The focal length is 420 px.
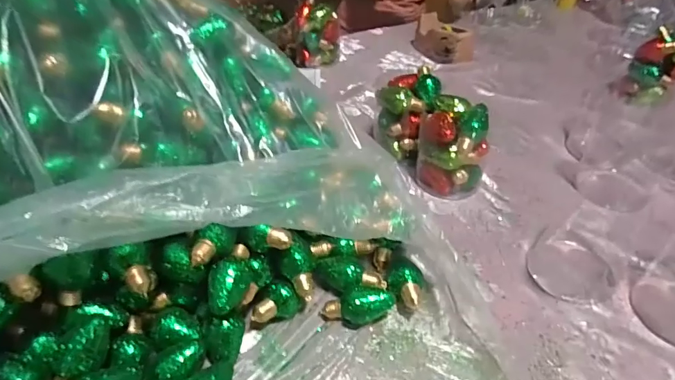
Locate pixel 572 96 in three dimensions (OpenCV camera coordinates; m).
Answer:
(0.643, -0.256, 1.136)

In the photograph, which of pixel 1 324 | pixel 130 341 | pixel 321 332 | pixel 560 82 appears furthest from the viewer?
pixel 560 82

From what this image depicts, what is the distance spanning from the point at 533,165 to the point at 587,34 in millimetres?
782

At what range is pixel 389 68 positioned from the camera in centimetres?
119.4

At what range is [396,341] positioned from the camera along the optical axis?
55.8cm

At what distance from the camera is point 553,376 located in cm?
51.6

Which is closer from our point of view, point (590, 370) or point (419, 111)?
point (590, 370)

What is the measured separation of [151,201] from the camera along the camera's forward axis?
430 mm

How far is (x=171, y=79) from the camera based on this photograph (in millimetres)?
515

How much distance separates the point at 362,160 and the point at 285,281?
20.8 cm

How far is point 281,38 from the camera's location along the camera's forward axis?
4.447ft

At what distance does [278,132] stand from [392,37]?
2.904 ft

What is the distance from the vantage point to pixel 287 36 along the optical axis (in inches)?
52.96

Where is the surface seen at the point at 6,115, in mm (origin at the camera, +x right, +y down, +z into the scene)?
(-329, -74, 421)

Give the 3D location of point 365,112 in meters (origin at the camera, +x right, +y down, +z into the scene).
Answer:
(0.069, -0.189, 1.019)

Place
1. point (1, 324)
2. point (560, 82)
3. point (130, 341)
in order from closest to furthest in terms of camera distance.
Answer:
point (1, 324), point (130, 341), point (560, 82)

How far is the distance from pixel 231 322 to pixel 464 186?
0.484 m

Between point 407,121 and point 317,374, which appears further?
point 407,121

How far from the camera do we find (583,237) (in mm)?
682

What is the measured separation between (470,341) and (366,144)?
1.032 ft

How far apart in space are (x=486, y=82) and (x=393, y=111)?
0.452 meters

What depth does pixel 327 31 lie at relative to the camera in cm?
115.6

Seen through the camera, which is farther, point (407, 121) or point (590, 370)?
point (407, 121)
